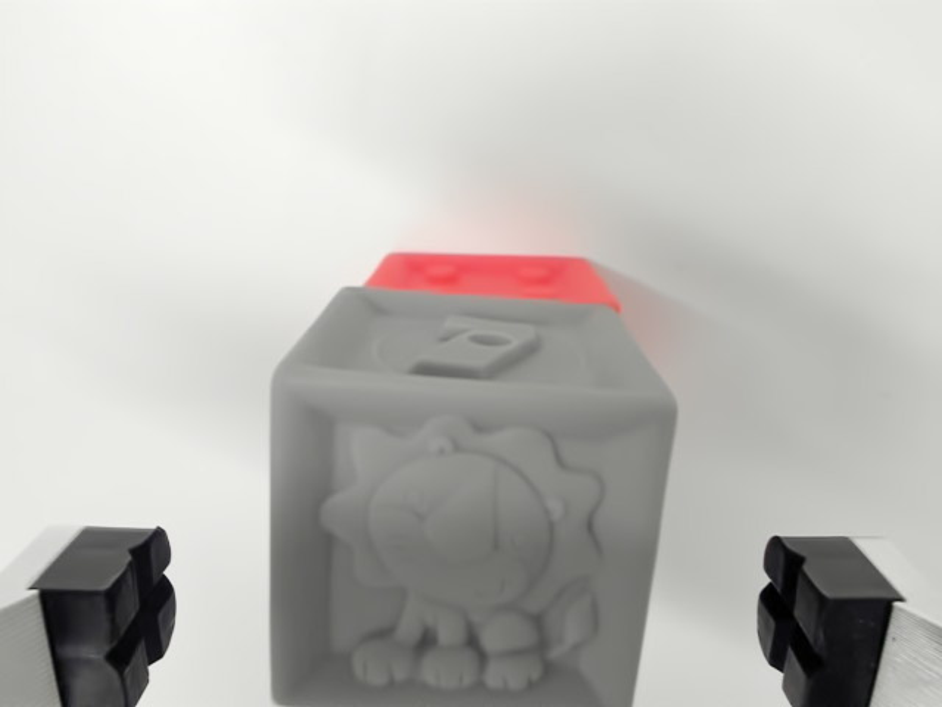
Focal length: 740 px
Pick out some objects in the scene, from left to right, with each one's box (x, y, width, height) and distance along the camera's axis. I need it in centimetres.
- gray lion block: [271, 289, 405, 418]; 10.3 cm
- red block: [366, 253, 255, 58]; 17.8 cm

